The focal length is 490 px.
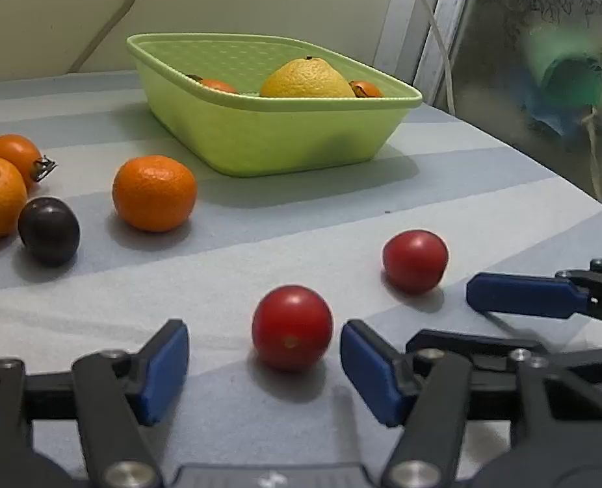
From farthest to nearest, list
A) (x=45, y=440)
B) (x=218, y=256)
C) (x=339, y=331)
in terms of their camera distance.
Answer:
(x=218, y=256), (x=339, y=331), (x=45, y=440)

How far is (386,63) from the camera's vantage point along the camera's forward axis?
25.72 inches

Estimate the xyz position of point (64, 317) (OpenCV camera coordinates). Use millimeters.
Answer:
(-85, 28, 159)

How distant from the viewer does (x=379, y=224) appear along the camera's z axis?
0.263m

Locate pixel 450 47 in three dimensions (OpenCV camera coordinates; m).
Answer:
(0.213, -0.271, 0.617)

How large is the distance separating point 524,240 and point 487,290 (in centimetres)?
9.9

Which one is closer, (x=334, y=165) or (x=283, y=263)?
(x=283, y=263)

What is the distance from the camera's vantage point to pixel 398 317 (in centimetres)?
20.3

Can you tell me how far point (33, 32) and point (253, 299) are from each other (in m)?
0.357

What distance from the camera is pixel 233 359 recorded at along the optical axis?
0.165 m

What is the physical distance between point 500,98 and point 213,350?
0.573 m

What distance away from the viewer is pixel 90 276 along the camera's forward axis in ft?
0.591

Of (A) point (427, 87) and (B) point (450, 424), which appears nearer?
(B) point (450, 424)

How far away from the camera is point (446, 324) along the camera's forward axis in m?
0.206

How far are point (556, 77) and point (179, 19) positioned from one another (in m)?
0.455

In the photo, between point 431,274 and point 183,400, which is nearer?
point 183,400

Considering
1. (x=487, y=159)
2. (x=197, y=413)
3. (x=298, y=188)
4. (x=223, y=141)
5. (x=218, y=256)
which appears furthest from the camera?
(x=487, y=159)

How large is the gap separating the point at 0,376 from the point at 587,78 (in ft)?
2.038

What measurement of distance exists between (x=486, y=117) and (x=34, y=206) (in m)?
0.597

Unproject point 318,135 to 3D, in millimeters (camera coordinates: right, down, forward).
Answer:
(10, -62, 275)

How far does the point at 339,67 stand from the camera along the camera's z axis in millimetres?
380

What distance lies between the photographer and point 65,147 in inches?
10.42

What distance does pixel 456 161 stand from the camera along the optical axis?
1.242ft
